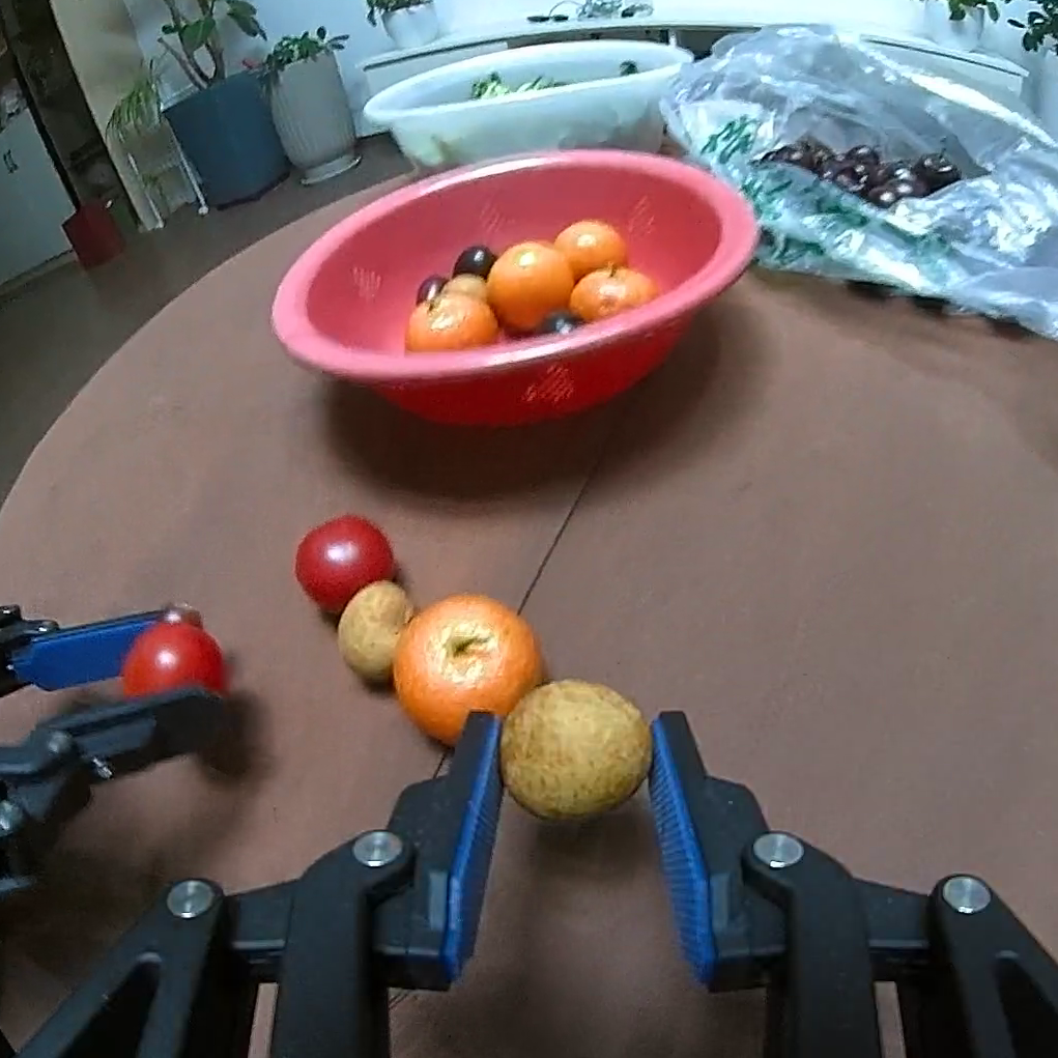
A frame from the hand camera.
Camera-to-dark cherry seen at (476, 260) range? Measure in metres. 0.27 m.
Judging from the image, how far is the dark cherry seen at (476, 260) from the yellow-green fruit seen at (573, 742)? Measure in metres. 0.25 m.
Work out how far the orange seen at (469, 654) is from the red bowl seen at (343, 303). Measure in metres. 0.19 m.
What's nearer the camera in this picture, the red bowl seen at (343, 303) or the yellow-green fruit seen at (573, 742)? The yellow-green fruit.
open gripper how much for the yellow-green fruit seen at (573, 742)? Measure in metres. 0.03 m.
